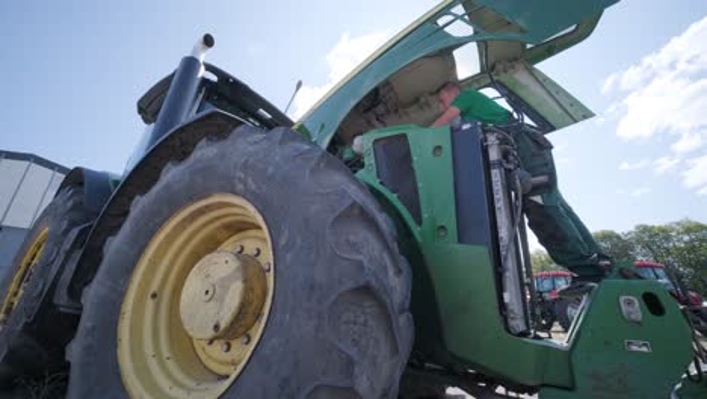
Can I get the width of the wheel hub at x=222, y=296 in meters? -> 0.39m
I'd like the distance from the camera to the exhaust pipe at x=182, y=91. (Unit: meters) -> 4.05m
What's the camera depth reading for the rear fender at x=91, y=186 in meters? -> 4.08m
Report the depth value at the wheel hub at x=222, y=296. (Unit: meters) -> 2.15m
